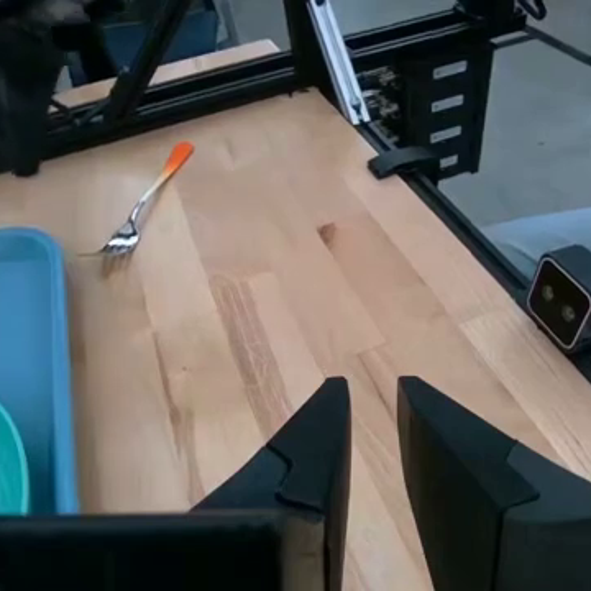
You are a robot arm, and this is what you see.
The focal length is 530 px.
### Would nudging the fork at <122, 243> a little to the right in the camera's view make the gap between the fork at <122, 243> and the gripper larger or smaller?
smaller

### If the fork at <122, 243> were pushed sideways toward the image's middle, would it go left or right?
right

